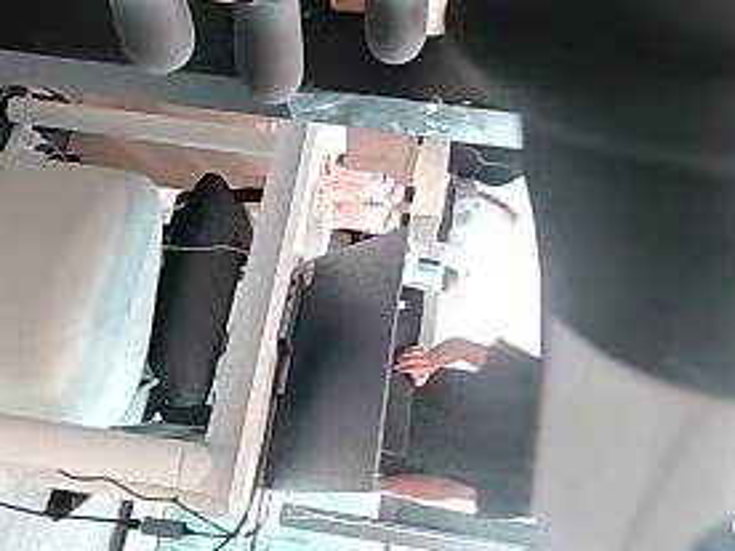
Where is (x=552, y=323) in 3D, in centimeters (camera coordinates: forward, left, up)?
(8.1, -1.8, -0.4)

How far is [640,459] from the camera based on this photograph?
79mm

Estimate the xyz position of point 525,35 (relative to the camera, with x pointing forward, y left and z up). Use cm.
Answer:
(6.2, -1.3, 1.9)

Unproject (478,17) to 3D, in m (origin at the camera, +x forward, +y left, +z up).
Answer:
(0.065, -0.009, 0.022)

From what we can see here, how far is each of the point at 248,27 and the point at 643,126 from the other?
0.290 ft

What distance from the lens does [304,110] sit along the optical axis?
0.641 feet

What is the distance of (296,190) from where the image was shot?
0.999 meters

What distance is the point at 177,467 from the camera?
2.959 feet

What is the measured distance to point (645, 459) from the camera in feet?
0.259

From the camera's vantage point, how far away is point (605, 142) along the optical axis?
6.4 cm

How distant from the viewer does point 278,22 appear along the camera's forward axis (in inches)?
5.19

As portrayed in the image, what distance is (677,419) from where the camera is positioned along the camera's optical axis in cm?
7.5

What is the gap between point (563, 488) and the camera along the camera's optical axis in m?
0.088
